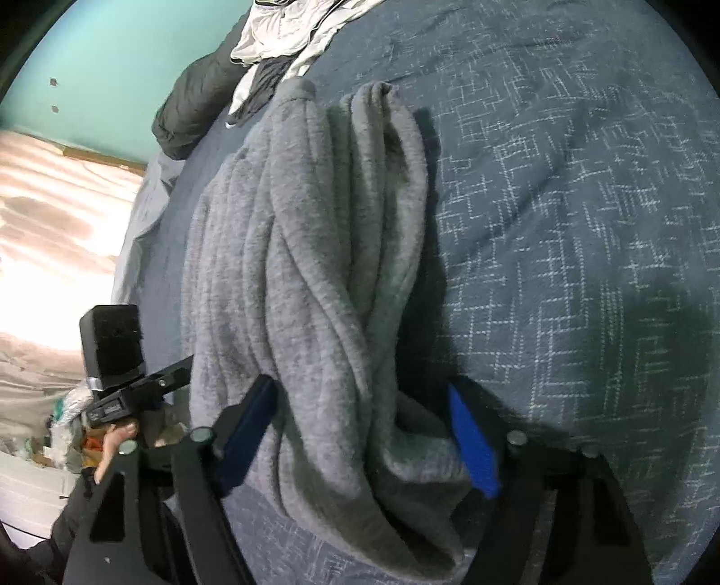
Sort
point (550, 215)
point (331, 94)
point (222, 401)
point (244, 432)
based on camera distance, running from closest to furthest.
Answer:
point (244, 432) < point (550, 215) < point (222, 401) < point (331, 94)

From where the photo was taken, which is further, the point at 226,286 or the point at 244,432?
the point at 226,286

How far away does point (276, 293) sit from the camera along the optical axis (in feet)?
0.367

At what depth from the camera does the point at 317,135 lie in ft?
0.406

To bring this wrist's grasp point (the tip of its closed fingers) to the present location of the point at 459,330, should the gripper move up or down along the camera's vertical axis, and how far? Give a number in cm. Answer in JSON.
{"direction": "up", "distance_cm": 2.5}

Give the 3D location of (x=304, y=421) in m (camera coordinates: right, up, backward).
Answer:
(-0.021, -0.045, -0.099)

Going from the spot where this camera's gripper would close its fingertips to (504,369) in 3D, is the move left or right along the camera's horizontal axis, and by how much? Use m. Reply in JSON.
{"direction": "right", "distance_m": 0.064}

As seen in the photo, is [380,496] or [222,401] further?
[222,401]

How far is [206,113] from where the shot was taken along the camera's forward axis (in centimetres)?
68.0

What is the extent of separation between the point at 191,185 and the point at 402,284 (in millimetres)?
841

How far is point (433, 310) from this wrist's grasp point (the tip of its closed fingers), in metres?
0.051

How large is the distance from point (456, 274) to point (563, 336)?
0.061 metres

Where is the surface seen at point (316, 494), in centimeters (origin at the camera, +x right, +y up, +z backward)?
(-1.8, -7.7, -9.4)

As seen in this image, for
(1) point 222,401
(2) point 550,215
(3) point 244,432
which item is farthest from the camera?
(1) point 222,401

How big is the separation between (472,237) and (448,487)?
0.120 metres

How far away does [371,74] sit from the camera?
0.219 meters

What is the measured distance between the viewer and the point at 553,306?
0.327 feet

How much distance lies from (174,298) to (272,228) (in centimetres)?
48.1

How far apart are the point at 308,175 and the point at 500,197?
9.6 cm

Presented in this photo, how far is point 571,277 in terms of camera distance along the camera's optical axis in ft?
0.312

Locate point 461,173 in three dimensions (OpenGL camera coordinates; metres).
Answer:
(0.058, 0.077, -0.137)

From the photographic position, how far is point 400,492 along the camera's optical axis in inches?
3.82

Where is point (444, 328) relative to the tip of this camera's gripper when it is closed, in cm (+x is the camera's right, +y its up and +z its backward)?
(4.1, 2.6, -0.3)

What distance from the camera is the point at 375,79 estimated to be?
21.1 centimetres

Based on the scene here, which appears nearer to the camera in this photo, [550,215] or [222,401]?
[550,215]

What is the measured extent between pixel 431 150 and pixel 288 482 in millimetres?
201

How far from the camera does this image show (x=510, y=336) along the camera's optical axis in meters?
0.110
